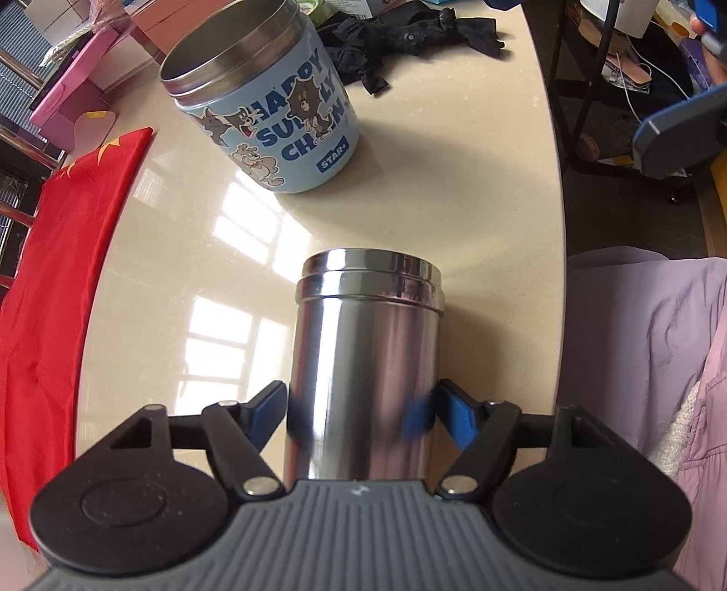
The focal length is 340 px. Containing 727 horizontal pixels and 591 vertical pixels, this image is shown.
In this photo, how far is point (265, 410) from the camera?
114 mm

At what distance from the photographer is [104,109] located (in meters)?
0.414

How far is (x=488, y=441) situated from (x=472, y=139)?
0.171m

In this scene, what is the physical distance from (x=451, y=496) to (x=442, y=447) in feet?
0.315

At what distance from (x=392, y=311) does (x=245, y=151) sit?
0.376 ft

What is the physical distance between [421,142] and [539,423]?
0.169m

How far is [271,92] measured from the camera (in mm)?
125

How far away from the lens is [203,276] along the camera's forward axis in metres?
0.216

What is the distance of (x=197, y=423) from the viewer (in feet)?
0.282

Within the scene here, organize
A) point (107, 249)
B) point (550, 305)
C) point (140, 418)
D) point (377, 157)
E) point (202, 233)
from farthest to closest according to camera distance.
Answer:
point (107, 249) > point (202, 233) > point (377, 157) > point (550, 305) > point (140, 418)

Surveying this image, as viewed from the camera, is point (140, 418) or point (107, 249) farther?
point (107, 249)

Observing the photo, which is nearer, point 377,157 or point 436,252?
point 436,252

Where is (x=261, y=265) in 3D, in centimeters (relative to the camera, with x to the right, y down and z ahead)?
(-6.2, -2.4, 20.2)

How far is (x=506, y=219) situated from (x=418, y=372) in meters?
0.101

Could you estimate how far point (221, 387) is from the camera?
0.625 ft

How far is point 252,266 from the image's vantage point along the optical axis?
0.204 metres

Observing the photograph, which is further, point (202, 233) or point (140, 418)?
point (202, 233)

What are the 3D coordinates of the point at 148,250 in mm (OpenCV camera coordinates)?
(-181, -46, 246)

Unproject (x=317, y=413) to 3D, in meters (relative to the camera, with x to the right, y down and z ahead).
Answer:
(-0.014, 0.036, 0.106)

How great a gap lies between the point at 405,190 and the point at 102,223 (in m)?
0.323

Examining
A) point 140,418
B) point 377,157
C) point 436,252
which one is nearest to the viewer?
point 140,418

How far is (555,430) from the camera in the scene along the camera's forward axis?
3.00 inches

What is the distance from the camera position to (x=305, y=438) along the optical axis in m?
0.107
